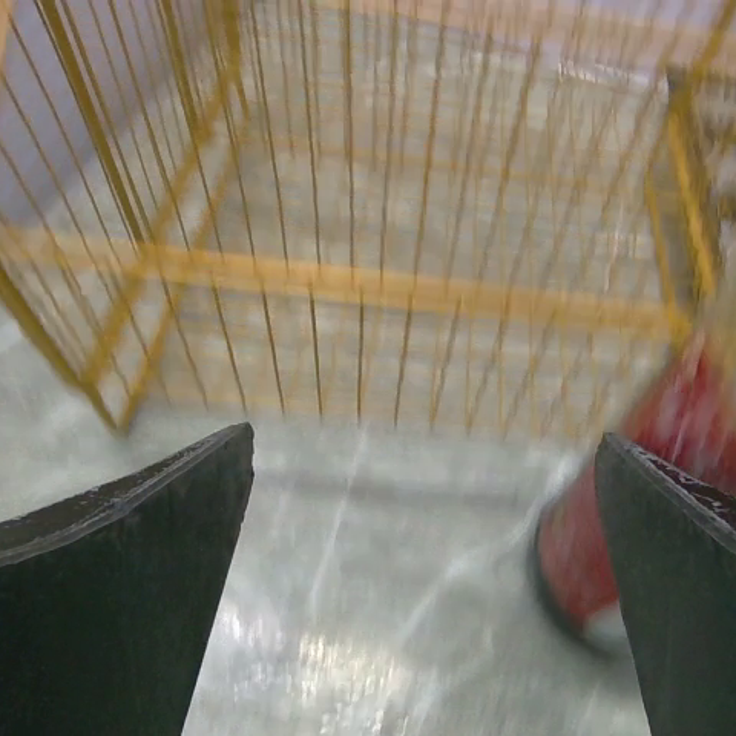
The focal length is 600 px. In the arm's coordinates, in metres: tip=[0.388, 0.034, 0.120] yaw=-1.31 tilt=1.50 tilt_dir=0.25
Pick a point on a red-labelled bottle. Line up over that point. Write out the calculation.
Red-labelled bottle: at (577, 549)
Going straight down, the gripper lands at: (392, 570)
Offset right in the image ≈ 0.054 m
Offset up in the image ≈ -0.008 m (measured in the arm's xy plane; from this camera angle, the point appears above the landing spot)
Image right, in the arm's axes = (cos(yaw), sin(yaw)) = (cos(-1.31), sin(-1.31)) = (0.258, -0.966)
Image up, in the arm's axes = (-sin(yaw), cos(yaw)) = (0.966, 0.258)
Move = offset right * image right + offset up * image up = 0.054 * (0.258, -0.966) + (-0.008) * (0.966, 0.258) = (0.006, -0.054) m
Goal = tip + move = (0.388, 0.034) + (0.006, -0.054) = (0.394, -0.020) m
Length of the move = sqrt(0.006^2 + (-0.054)^2) = 0.054 m
Already lined up (within 0.02 m)? 0.054 >= 0.02, so no
